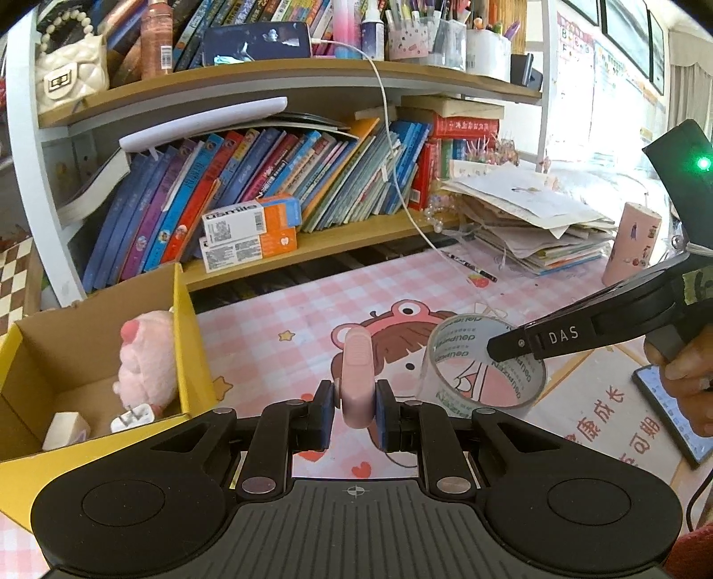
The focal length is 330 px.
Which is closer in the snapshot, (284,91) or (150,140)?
(150,140)

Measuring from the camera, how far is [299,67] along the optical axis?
0.35m

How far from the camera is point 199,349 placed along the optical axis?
31.0 centimetres

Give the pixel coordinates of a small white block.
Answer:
[64,430]

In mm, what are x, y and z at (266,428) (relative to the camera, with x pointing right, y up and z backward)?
(-24, -32, -82)

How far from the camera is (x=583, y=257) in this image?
55.2 centimetres

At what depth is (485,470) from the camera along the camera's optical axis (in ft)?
0.24

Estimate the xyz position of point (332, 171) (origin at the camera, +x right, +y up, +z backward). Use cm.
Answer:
(-4.1, 22.5, -51.8)

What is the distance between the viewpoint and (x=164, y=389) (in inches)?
10.63

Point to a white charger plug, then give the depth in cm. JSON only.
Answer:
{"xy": [132, 419], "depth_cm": 22.3}

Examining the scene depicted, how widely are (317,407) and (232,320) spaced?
35.9 cm

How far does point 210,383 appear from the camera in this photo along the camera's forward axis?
31.0cm

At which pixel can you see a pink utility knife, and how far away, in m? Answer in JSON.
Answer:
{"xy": [356, 374], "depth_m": 0.143}

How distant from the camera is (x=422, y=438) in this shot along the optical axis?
8.0cm

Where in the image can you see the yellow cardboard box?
(190, 338)

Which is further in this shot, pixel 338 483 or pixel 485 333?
pixel 485 333

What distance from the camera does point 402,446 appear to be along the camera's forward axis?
0.09m

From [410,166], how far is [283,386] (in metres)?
0.47

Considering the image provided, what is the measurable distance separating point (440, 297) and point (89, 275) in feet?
1.80

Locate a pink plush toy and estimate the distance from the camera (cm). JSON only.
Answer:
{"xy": [142, 356], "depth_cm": 25.1}

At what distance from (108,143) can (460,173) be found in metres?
0.72

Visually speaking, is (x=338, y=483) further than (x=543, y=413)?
No
